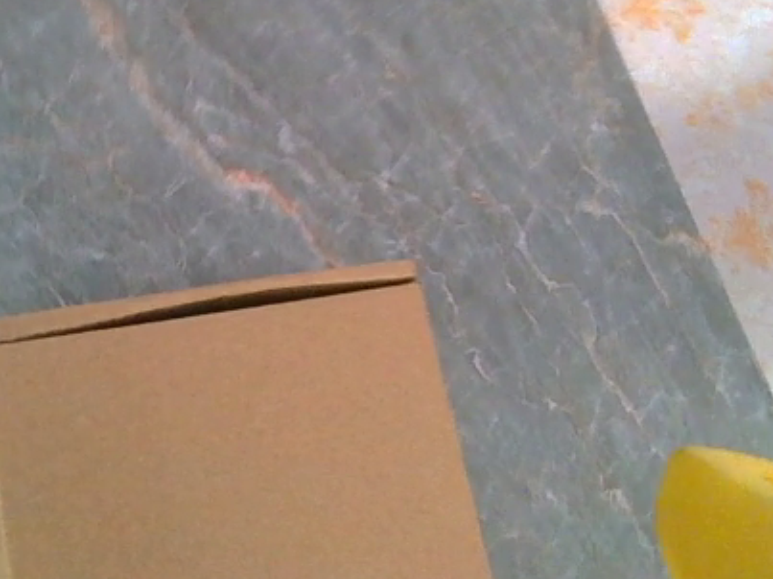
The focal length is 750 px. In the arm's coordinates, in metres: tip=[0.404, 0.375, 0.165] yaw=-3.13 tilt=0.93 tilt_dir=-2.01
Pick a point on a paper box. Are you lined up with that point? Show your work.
Paper box: pixel (233, 503)
Going straight down, the gripper lands at: (64, 485)
Offset right in the picture ≈ 0.042 m
Offset up in the picture ≈ -0.004 m
Picture right, in the arm's axes = (cos(yaw), sin(yaw)) = (cos(-3.13), sin(-3.13)) = (-1.000, -0.012)
Picture up, in the arm's axes = (-sin(yaw), cos(yaw)) = (0.012, -1.000)
Move = offset right × picture right + offset up × picture up = 0.042 × (-1.000, -0.012) + (-0.004) × (0.012, -1.000) = (-0.042, 0.003) m
New position = tip + move = (0.404, 0.375) + (-0.042, 0.003) = (0.362, 0.378) m
Length of the move = √((-0.042)² + 0.003²) = 0.042 m
Lined up (within 0.02 m)? 0.042 ≥ 0.02, so no
